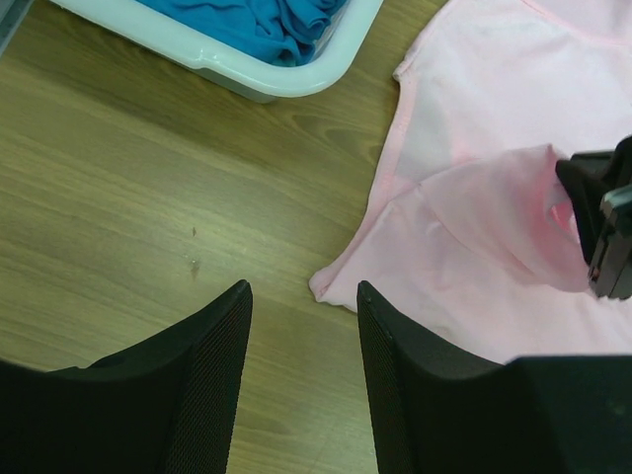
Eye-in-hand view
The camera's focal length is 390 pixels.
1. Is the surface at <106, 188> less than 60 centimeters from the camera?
Yes.
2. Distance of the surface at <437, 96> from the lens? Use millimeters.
309 millimeters from the camera.
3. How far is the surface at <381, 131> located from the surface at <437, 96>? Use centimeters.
I'd say 5.7 centimeters.
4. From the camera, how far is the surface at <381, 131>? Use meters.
Estimated at 0.301 meters.
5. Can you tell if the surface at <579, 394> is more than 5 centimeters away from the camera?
No.
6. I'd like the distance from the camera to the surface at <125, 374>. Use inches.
The depth is 2.5 inches.
